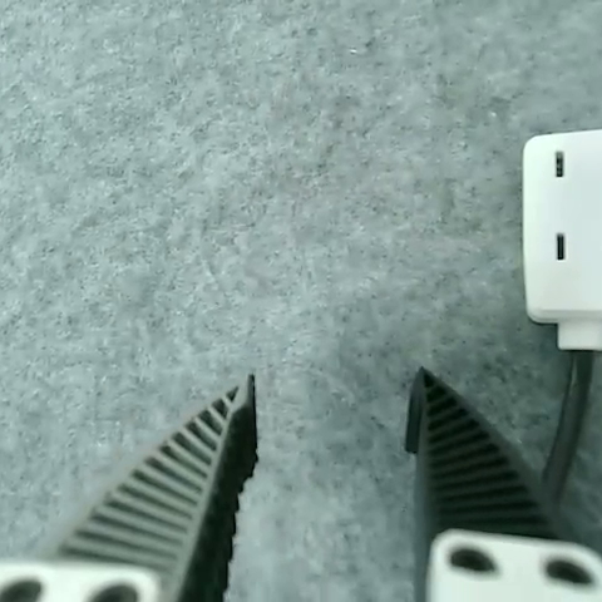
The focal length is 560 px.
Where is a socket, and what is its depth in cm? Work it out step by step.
Pixel: (585, 225)
Endpoints: (585, 130), (590, 348)
Size in pixels = sqrt((590 - 585)^2 + (348 - 130)^2) = 218 px
True size ≈ 5.6 cm
Distance = focal length * true size / size in pixels = 560 * 5.6 / 218 = 14.4 cm
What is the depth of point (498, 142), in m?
0.18
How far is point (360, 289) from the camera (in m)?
0.18
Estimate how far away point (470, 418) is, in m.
0.11
